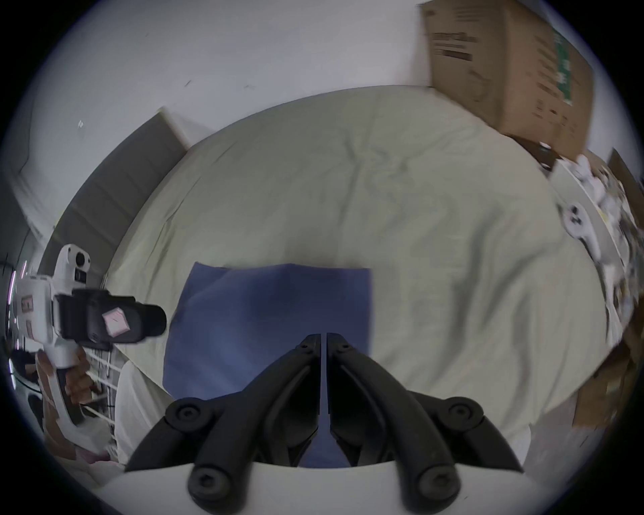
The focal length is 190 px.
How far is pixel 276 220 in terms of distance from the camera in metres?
0.279

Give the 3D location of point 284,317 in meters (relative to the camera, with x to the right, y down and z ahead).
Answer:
(-0.041, 0.065, 0.197)

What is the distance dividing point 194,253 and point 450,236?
401 mm

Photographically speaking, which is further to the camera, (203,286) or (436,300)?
(203,286)

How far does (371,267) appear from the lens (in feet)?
0.667

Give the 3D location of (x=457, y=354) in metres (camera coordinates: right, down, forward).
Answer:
(0.126, 0.091, 0.134)

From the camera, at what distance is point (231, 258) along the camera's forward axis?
263 millimetres

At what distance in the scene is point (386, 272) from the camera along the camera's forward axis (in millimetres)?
196

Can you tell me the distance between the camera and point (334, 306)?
19.1 cm

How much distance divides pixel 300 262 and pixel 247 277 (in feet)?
0.243

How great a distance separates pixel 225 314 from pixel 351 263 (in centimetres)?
16.7

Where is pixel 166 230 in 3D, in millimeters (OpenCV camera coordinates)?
(-398, -70, 382)

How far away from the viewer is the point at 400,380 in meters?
0.138

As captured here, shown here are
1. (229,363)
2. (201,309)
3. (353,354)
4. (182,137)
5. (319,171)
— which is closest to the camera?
(353,354)

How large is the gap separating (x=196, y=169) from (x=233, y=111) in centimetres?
57.0

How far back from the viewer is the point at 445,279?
17.4cm

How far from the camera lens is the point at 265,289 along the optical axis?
0.218 meters

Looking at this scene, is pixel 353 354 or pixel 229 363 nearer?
pixel 353 354

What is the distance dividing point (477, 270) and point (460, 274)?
0.024 metres

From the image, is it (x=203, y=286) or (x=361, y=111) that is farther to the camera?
(x=361, y=111)

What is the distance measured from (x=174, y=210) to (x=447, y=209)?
627 mm

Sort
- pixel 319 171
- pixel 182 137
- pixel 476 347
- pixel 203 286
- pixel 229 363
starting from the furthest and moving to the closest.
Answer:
pixel 182 137, pixel 319 171, pixel 203 286, pixel 229 363, pixel 476 347

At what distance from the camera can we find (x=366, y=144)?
0.337 meters
